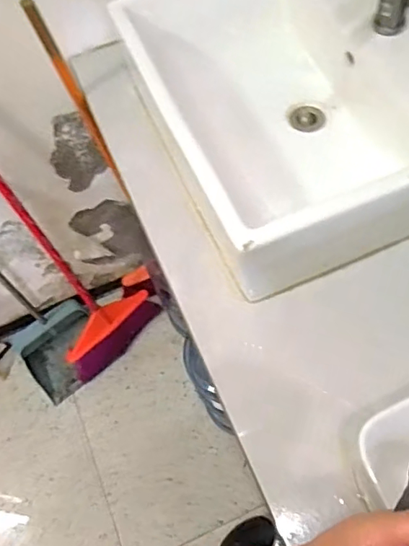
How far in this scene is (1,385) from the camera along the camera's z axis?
1.623 meters

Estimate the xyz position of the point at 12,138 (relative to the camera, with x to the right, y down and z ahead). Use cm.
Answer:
(-41.9, -29.3, 127.2)

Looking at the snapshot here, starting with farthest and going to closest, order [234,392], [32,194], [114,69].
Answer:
[32,194]
[114,69]
[234,392]

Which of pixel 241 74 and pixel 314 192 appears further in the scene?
pixel 241 74

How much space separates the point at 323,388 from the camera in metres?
0.693

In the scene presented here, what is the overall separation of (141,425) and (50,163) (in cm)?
73.5

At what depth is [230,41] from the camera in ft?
3.054

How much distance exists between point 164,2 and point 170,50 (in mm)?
77

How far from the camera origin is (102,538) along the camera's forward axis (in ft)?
4.411

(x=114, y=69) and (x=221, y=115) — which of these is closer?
(x=221, y=115)

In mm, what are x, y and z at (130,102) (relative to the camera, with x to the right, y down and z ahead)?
(-127, -304, 1008)

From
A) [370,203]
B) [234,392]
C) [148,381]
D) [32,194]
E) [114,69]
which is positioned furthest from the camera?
[148,381]

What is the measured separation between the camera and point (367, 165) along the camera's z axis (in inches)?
32.28

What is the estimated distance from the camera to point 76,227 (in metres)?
1.476

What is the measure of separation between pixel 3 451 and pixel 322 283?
3.859 feet

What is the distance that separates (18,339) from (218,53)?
3.637ft

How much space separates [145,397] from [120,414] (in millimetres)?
84

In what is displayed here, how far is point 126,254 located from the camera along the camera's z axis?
167.4 centimetres

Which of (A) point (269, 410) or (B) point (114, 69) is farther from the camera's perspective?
(B) point (114, 69)

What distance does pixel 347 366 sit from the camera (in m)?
0.688

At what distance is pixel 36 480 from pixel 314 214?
1.206 m

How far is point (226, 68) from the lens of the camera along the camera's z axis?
931 mm

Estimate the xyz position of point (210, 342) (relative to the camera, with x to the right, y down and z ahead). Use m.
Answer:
(0.010, 0.102, 0.754)
